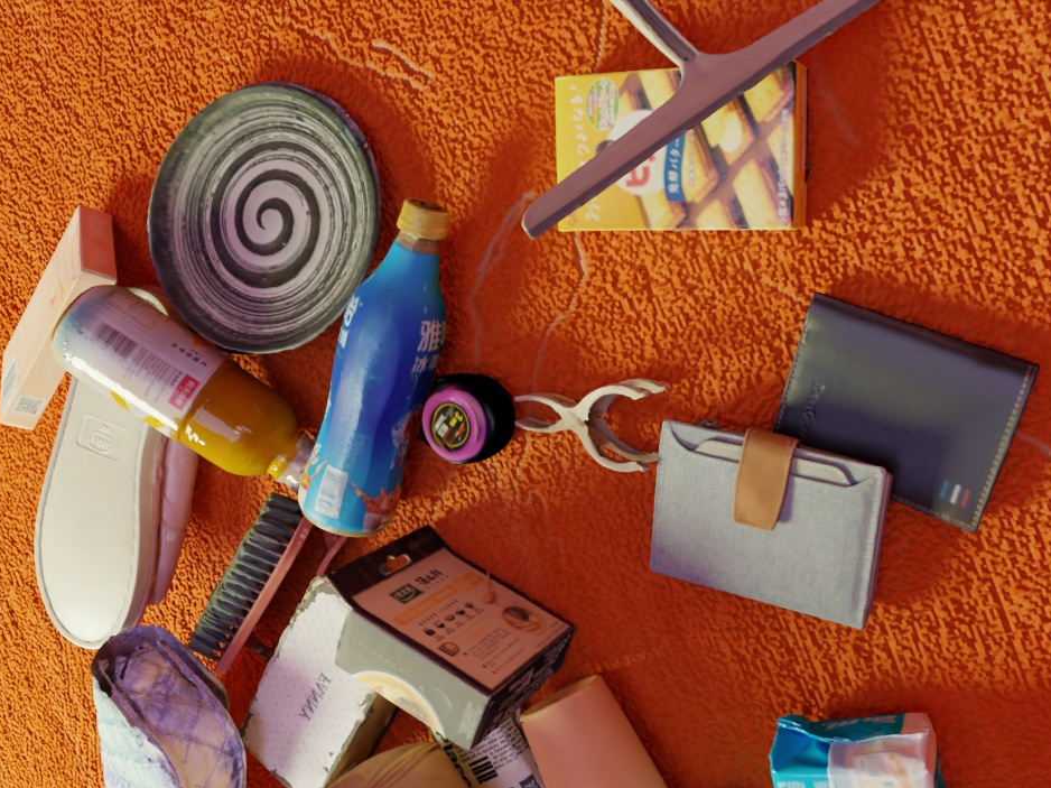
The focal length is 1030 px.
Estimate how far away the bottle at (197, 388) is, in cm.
70.3
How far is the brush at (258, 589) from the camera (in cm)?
73.4
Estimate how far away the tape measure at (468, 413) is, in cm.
65.2
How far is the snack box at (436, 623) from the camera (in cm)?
64.1
